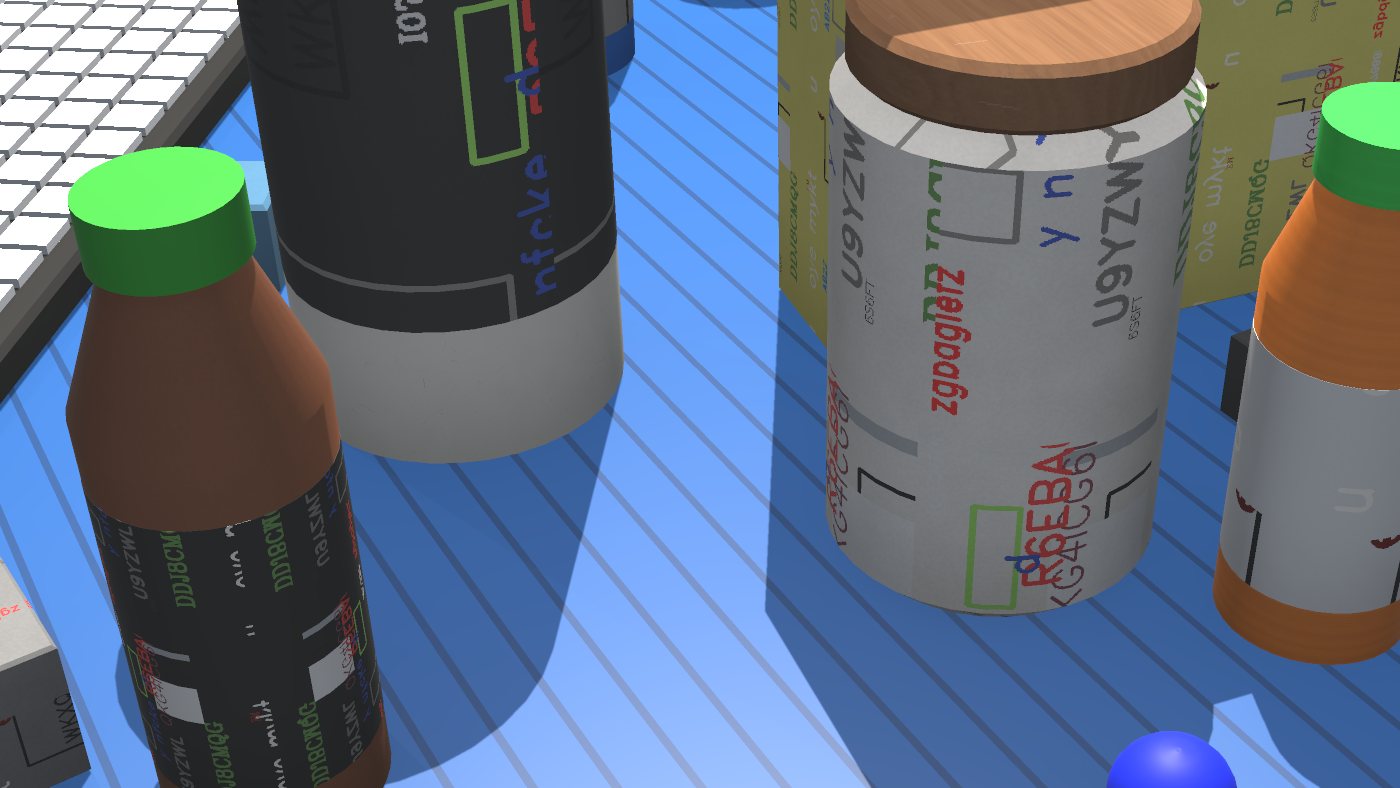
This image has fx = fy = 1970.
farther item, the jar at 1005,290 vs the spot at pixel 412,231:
The spot at pixel 412,231.
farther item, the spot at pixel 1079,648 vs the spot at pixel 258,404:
The spot at pixel 1079,648.
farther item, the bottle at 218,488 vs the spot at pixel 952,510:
The spot at pixel 952,510.
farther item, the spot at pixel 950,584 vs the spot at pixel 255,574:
The spot at pixel 950,584.
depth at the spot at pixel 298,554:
0.37 m.
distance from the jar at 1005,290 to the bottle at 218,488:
0.16 m.
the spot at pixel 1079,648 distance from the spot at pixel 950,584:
0.03 m.
